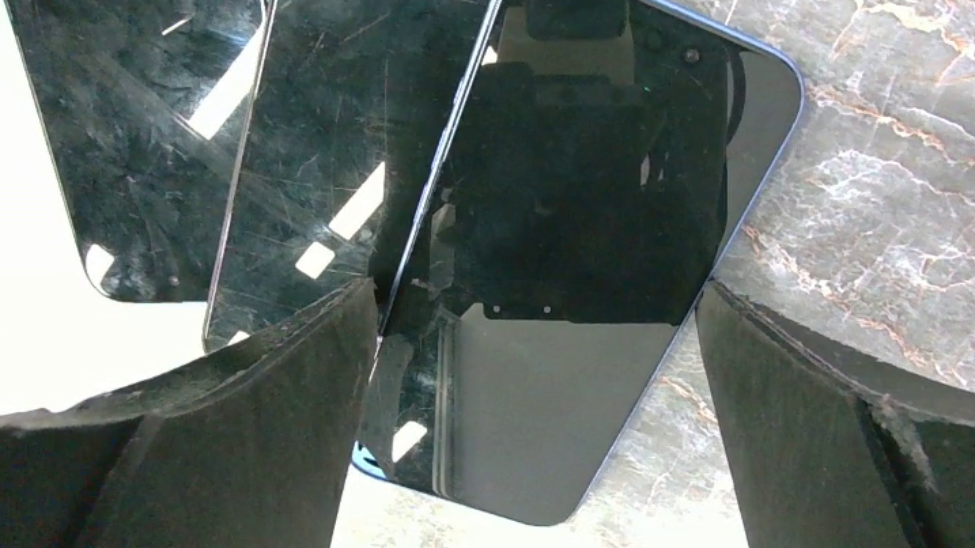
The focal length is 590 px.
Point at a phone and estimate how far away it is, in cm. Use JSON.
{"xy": [624, 116], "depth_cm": 13.4}
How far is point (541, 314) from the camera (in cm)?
15.3
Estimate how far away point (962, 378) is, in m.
0.150
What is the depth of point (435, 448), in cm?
17.1
